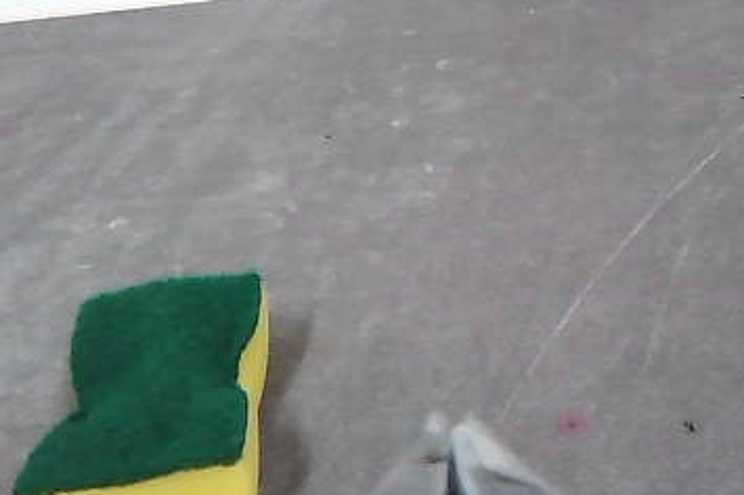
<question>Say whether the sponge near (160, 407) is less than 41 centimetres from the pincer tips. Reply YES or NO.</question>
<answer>YES</answer>
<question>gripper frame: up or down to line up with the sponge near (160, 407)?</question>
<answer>down</answer>
